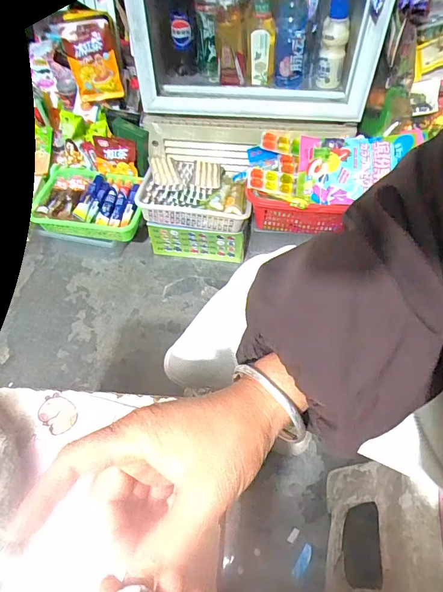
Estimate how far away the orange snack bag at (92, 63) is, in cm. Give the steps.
Endpoints: (83, 11), (99, 103)
True span ≈ 22.4 cm
Span in pixels = √((99 − 83)² + (103 − 11)²) = 93 px
Focal length ≈ 380 px
Depth = focal length × true span / span in pixels = 380 × 22.4 / 93 = 91.5 cm
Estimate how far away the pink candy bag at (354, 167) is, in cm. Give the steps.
Endpoints: (299, 147), (427, 139)
True span ≈ 28.3 cm
Span in pixels = √((427 − 299)² + (147 − 139)²) = 128 px
Depth = focal length × true span / span in pixels = 380 × 28.3 / 128 = 84.0 cm
